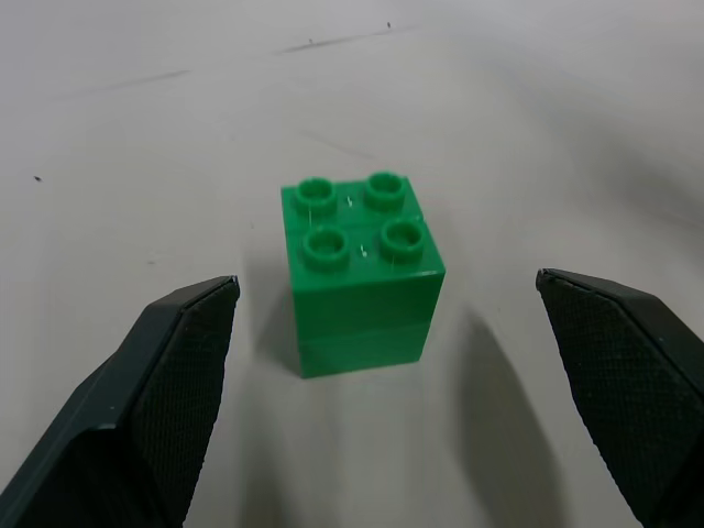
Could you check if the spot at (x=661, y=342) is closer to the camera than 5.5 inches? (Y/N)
Y
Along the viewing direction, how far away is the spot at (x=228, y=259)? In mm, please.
Estimated at 131 millimetres.
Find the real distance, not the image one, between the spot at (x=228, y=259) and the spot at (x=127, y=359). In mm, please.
About 70 millimetres apart.
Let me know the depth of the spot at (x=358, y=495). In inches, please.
The camera is 3.7 inches from the spot at (x=358, y=495).
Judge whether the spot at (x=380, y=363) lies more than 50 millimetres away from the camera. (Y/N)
Y
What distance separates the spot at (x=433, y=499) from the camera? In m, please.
Somewhere near 0.093 metres.
